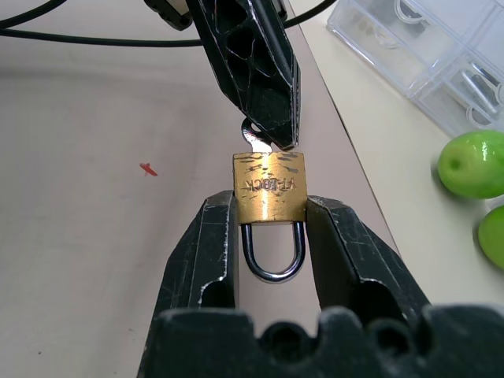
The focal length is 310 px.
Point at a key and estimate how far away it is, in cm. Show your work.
Location: (253, 142)
Opposite edges: (241, 126), (267, 153)
Span in pixels = sqrt((267 - 241)**2 + (153 - 126)**2) = 37 px
True span ~ 1.5 cm
Distance = focal length * true span / span in pixels = 310 * 1.5 / 37 = 12.6 cm
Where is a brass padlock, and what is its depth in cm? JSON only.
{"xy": [268, 187], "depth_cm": 10.9}
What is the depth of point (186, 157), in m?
0.259
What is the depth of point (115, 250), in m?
0.210
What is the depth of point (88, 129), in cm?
24.1
